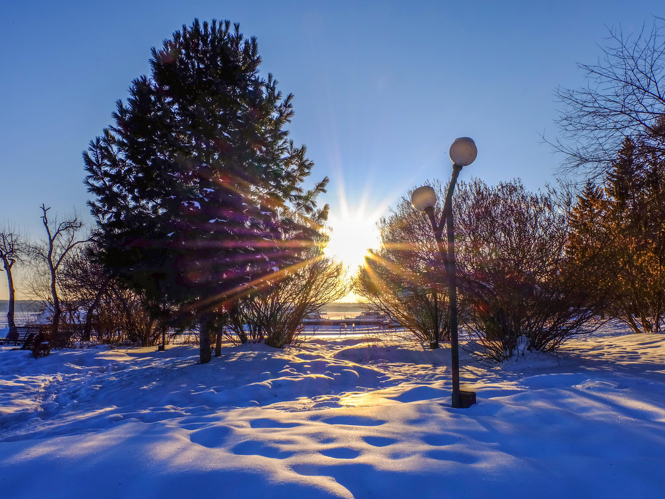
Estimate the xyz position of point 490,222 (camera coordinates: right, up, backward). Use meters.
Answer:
(3.47, 0.58, -8.37)

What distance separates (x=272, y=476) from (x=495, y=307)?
6.74 meters

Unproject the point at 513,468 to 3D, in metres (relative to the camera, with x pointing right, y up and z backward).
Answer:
(1.26, -1.52, -2.64)

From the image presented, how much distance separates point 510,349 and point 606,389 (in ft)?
12.1

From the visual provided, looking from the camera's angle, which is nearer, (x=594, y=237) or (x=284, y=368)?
(x=594, y=237)

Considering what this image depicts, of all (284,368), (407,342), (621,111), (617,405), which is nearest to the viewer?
(617,405)

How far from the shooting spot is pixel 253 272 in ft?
31.7

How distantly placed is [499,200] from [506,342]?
317cm

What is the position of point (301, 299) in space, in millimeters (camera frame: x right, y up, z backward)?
(-1057, -1759, -13392)

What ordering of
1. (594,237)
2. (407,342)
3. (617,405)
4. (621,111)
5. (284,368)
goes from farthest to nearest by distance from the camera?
1. (407,342)
2. (284,368)
3. (594,237)
4. (621,111)
5. (617,405)

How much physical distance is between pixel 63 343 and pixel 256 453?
54.2 ft

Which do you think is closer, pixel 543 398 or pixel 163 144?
pixel 543 398

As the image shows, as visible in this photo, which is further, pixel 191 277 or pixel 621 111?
pixel 191 277

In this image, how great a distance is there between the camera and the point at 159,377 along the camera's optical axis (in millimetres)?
8524

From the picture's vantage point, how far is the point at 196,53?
10149mm

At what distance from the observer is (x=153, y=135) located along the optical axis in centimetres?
975

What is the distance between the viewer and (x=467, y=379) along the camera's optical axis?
711cm

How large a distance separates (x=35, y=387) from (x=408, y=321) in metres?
10.4

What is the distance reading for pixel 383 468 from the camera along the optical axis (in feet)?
8.82

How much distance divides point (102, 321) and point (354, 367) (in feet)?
42.6

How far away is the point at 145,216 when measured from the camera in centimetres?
909

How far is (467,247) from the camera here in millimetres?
8632

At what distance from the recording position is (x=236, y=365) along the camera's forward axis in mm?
9211
